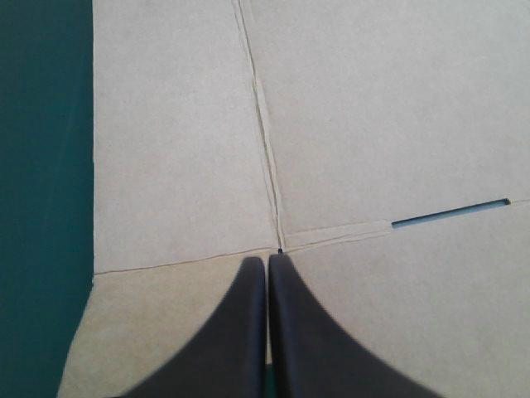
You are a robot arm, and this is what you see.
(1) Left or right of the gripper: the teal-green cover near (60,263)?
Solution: left
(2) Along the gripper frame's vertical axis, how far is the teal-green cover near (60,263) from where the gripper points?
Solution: 4.9cm down
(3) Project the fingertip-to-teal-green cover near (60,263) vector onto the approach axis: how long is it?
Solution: around 9.0cm
